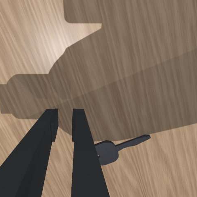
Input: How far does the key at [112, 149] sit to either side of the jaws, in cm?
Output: Right: 3.8 cm.
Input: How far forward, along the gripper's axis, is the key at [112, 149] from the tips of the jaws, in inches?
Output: 0.5 in.
